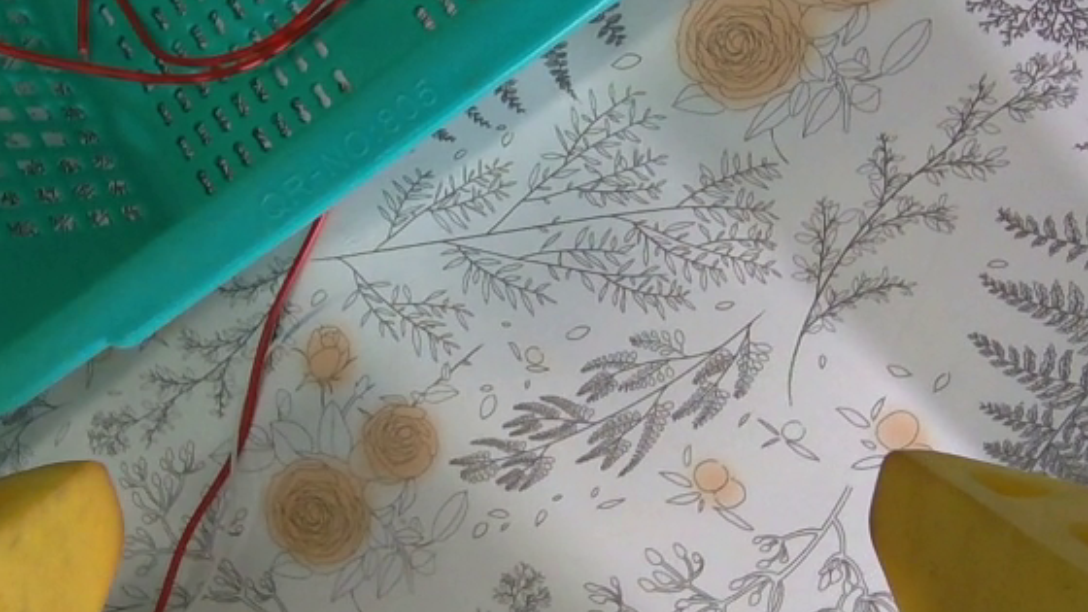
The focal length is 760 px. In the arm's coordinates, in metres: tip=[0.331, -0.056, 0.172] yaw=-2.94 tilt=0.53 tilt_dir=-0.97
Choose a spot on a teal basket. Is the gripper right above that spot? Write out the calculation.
Teal basket: at (47, 214)
Spot straight below the gripper: (598, 335)
Error right in the picture ≈ -0.163 m
Error up in the picture ≈ 0.042 m
Picture right, in the arm's axes = (cos(yaw), sin(yaw)) = (cos(-2.94), sin(-2.94)) = (-0.980, -0.200)
Picture up, in the arm's axes = (-sin(yaw), cos(yaw)) = (0.200, -0.980)
Move = error right * picture right + error up * picture up = -0.163 * (-0.980, -0.200) + 0.042 * (0.200, -0.980) = (0.168, -0.009) m
Goal = tip + move = (0.331, -0.056) + (0.168, -0.009) = (0.499, -0.065) m
Distance to move = sqrt(0.168^2 + (-0.009)^2) = 0.168 m
Lined up (within 0.02 m)? 0.168 >= 0.02, so no
